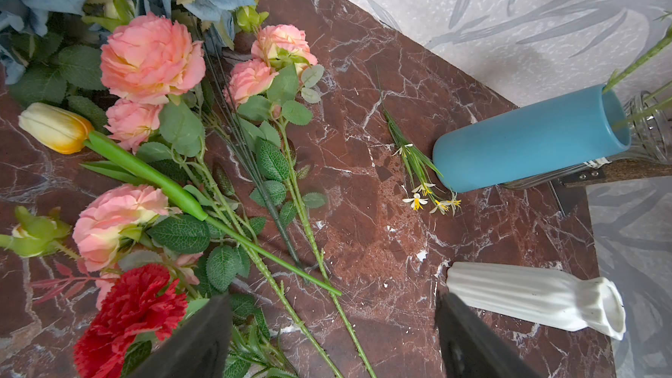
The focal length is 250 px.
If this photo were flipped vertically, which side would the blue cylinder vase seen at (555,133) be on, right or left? Right.
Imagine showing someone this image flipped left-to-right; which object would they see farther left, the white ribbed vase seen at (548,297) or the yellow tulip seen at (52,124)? The white ribbed vase.
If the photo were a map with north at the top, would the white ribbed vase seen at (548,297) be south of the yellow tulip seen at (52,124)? Yes.
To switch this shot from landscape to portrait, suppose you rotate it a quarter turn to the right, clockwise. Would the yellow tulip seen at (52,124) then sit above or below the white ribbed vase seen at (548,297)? Above.
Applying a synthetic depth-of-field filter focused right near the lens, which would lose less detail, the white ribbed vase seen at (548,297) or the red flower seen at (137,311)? The red flower.
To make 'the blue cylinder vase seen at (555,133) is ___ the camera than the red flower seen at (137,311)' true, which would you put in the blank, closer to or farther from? Farther from.
